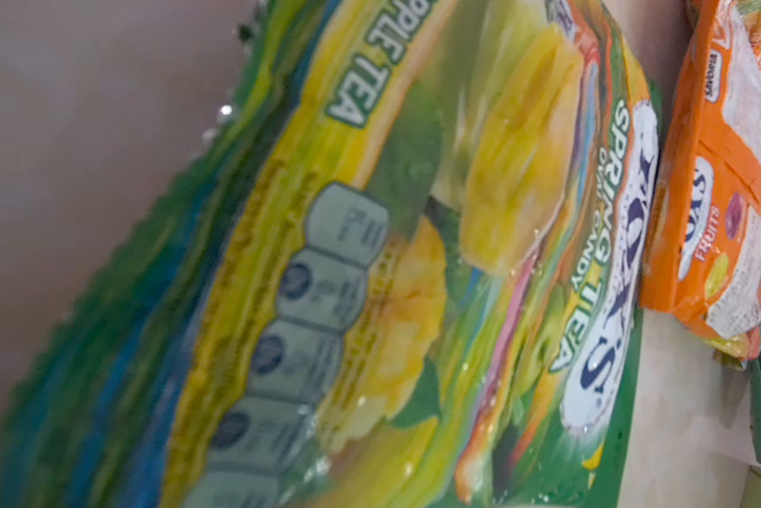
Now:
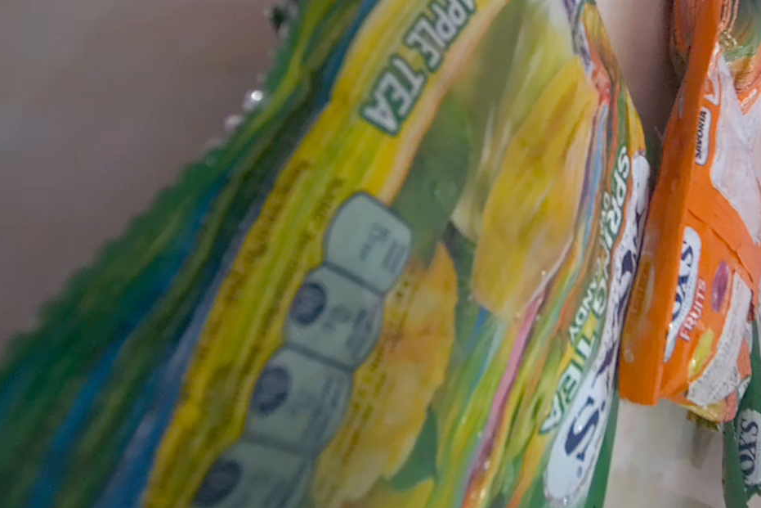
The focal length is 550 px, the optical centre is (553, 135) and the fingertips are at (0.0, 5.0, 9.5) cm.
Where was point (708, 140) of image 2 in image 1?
[719, 80]
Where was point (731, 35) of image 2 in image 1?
out of view
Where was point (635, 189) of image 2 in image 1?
[638, 139]
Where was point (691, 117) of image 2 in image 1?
[701, 59]
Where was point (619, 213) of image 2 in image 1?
[620, 164]
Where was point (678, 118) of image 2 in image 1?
[689, 63]
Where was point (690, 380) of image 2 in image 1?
[708, 302]
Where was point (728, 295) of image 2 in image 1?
[743, 225]
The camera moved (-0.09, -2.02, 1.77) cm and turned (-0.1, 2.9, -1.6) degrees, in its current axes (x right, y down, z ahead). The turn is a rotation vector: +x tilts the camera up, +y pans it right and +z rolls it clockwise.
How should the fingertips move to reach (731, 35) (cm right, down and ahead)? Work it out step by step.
Same point in image 1: out of view, so can't triangulate
Estimated depth ≈ 23.0 cm
Right of the camera ≈ 7.5 cm
Down from the camera ≈ -3.9 cm
Offset = (right, down, depth) − fingertips = (7.5, -3.9, 23.0) − (0.0, 5.0, 9.5) = (7.5, -8.9, 13.5) cm
Would closing now pinch that exact spot? no
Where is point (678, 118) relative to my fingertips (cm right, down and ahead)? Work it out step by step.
Same point in image 1: (689, 63)
Lens distortion: small
With the camera's turn undone = (689, 63) rotated by (0.1, -2.9, 1.6) degrees = (662, 66)
Disparity in y = 66 − 118 = -52 px
Pixels from centre = 66 − 135 = -69 px
Depth = (focal length × move down − pixels from centre × move ahead) ÷ disparity = (550 × (-2.02) − (-69) × 1.77) ÷ (-52) = (-1111 − (-122.13)) ÷ (-52) = -988.87 ÷ (-52) = 19.0 cm
Right of the camera = (x − centre x) × depth ÷ focal length = (678 − 553) × 19.0 ÷ 550 = 4.3 cm
Down from the camera = (y − centre y) × depth ÷ focal length = (118 − 135) × 19.0 ÷ 550 = -0.6 cm
Offset = (right, down, depth) − fingertips = (4.3, -0.6, 19.0) − (0.0, 5.0, 9.5) = (4.3, -5.6, 9.5) cm
Would closing now pinch that exact spot? no
